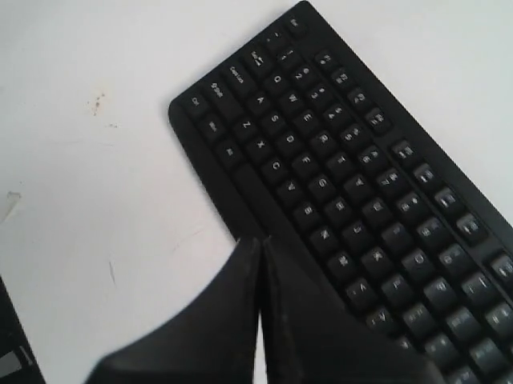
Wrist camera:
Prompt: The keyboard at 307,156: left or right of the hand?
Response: right

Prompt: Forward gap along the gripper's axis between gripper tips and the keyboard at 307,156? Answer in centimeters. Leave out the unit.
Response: 15.3

